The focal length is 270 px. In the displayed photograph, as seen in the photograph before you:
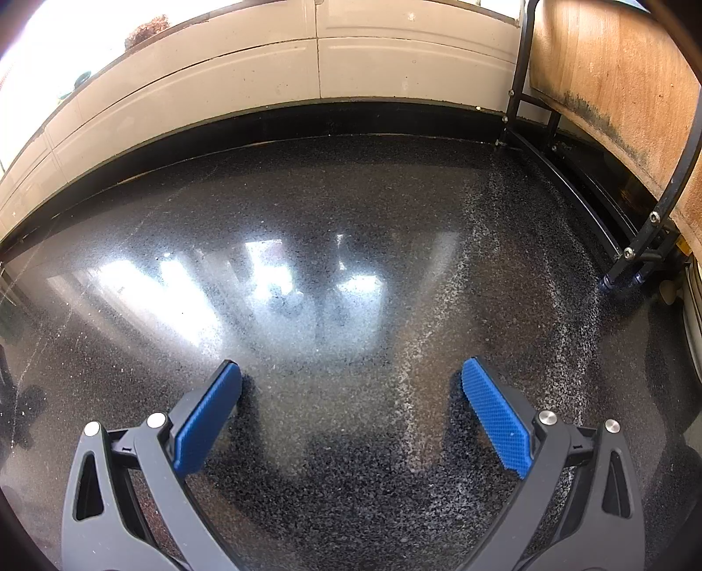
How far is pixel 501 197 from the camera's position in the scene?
0.20 m

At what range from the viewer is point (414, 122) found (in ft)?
0.80

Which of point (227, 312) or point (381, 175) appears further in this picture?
point (381, 175)

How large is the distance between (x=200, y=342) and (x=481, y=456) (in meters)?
0.15

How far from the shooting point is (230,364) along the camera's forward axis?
0.352ft

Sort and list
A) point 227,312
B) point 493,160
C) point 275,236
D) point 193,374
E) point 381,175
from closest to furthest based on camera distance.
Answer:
1. point 193,374
2. point 227,312
3. point 275,236
4. point 381,175
5. point 493,160

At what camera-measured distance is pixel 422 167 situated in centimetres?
21.8

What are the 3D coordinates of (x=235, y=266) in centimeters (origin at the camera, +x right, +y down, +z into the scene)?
(-7.2, -1.4, 15.4)

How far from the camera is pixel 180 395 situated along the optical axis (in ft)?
0.35

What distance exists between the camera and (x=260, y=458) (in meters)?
0.10

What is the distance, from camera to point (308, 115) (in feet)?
0.76

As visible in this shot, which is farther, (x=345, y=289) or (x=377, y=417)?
(x=345, y=289)

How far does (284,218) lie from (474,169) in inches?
7.07

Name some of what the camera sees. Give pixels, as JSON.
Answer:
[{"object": "black rack", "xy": [649, 232]}]

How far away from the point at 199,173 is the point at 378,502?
0.30 metres

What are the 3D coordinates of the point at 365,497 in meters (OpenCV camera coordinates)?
(0.005, 0.085, 0.087)

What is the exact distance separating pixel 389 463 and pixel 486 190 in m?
0.21

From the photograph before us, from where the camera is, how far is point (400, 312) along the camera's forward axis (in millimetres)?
136
